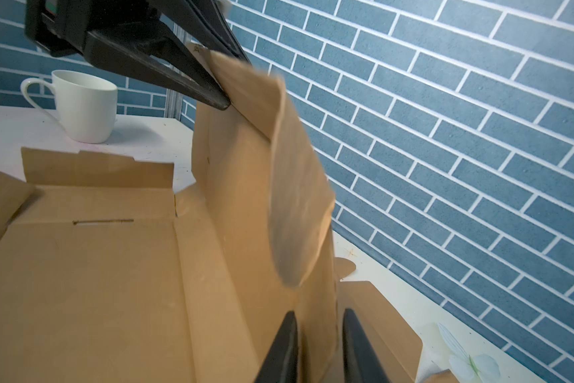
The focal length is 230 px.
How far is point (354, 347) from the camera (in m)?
0.07
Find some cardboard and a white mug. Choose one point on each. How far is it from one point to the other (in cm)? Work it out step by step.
Cardboard: at (105, 233), depth ≈ 26.1 cm
White mug: at (85, 94), depth ≈ 38.5 cm
Difference across the image ≈ 25.0 cm
Depth difference = 38.5 - 26.1 = 12.4 cm
Total distance = sqrt(difference across the image^2 + depth difference^2) = sqrt(25.0^2 + 12.4^2) = 27.9 cm
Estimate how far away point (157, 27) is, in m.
0.16
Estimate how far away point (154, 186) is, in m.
0.34
